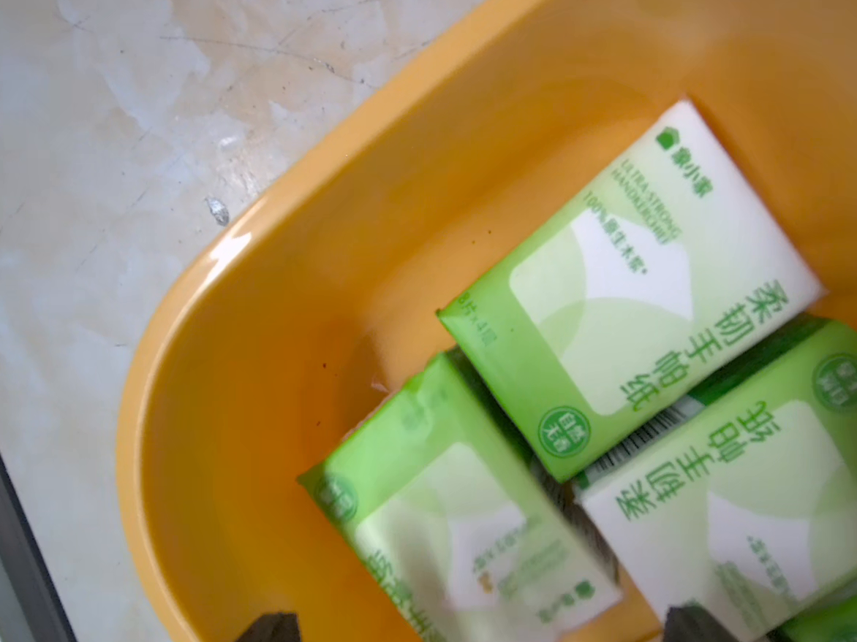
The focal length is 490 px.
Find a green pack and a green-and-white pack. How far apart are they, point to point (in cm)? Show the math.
Green pack: pixel (780, 479), depth ≈ 11.3 cm
Green-and-white pack: pixel (663, 272), depth ≈ 10.9 cm
Difference across the image ≈ 5.2 cm
Depth difference = 11.3 - 10.9 = 0.4 cm
Straight-line distance = √(difference across the image² + depth difference²) = √(5.2² + 0.4²) = 5.2 cm
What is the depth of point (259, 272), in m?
0.092
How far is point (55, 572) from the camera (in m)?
0.173
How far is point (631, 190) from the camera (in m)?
0.108
